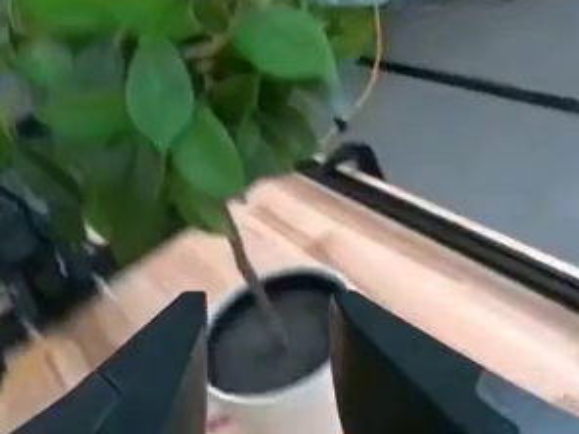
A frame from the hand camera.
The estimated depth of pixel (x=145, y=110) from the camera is 22.7 centimetres.
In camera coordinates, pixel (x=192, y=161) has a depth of 23.3 centimetres.
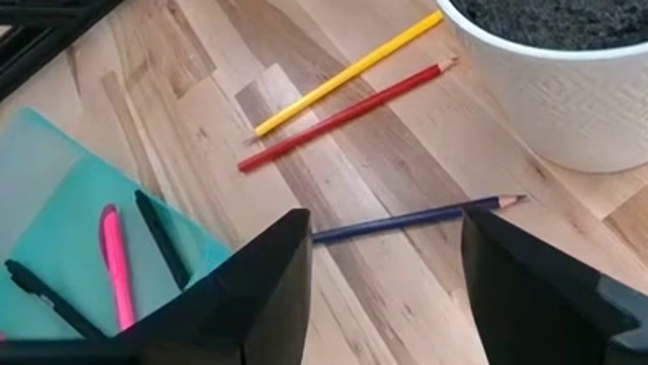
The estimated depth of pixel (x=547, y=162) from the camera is 29.9 centimetres.
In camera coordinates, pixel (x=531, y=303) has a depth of 7.7 centimetres.
